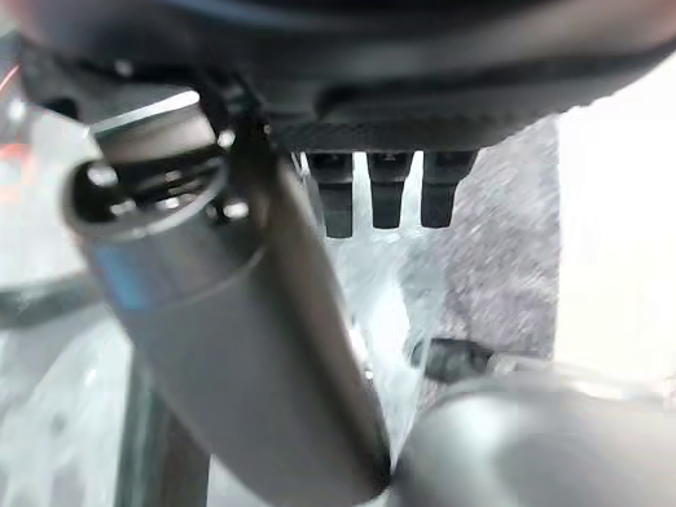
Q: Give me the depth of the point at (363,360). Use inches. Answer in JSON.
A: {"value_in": 3.2}
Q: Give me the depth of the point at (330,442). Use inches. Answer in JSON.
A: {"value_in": 2.9}
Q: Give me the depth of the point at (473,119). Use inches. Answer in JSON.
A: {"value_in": 2.5}
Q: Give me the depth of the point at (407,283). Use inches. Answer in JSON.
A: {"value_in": 24.4}
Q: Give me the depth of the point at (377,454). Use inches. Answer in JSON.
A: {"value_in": 3.4}
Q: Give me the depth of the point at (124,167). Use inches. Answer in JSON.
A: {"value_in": 2.0}
